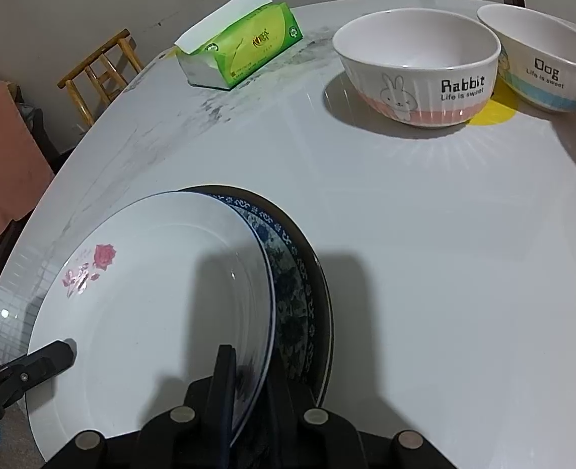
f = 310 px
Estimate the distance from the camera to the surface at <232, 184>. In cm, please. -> Roughly 23 cm
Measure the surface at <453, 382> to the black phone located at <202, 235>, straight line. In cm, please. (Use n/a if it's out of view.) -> n/a
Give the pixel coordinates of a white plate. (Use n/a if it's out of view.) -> <151, 306>
